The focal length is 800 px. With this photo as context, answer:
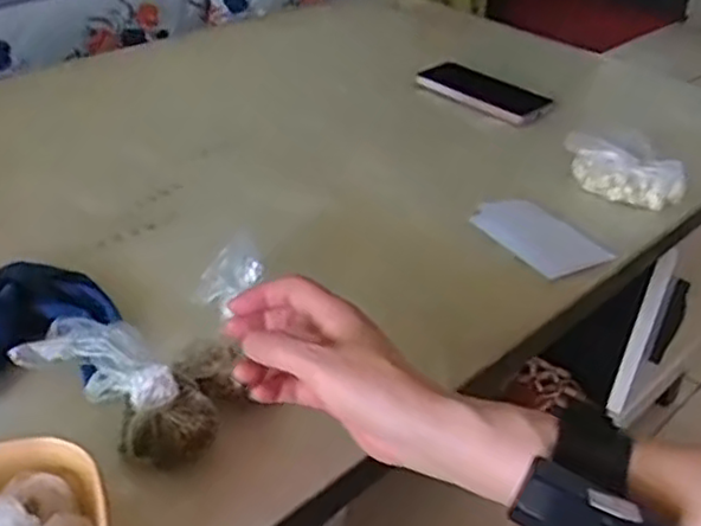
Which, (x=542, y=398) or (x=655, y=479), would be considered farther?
(x=542, y=398)

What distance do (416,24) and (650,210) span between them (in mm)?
569

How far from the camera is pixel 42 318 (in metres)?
0.562

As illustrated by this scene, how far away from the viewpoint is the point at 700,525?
39.3 cm

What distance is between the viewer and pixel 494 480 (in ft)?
1.413

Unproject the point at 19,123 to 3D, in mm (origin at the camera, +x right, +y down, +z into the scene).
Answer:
(-362, -152, 865)

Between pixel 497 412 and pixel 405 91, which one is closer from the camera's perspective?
pixel 497 412

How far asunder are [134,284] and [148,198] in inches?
4.53

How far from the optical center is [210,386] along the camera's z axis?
1.721ft

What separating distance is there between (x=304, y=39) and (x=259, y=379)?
30.25 inches

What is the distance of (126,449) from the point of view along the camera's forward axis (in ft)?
1.609

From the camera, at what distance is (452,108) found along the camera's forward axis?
1040mm

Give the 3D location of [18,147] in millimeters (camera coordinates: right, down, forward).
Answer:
(-340, -118, 810)

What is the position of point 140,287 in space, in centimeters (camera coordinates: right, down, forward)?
(-17.3, 2.0, 65.4)

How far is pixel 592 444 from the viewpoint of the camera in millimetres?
421

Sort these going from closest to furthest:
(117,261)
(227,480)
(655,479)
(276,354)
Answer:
(655,479) → (276,354) → (227,480) → (117,261)

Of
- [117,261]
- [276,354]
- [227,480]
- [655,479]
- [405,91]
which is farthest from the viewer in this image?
[405,91]

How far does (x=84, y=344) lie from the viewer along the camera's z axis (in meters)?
0.489

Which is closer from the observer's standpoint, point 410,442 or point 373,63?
point 410,442

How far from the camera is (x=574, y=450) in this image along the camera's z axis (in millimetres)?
416

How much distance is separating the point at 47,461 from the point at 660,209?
0.673m

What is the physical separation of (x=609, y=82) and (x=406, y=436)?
1.114 meters

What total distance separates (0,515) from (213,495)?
0.137 metres
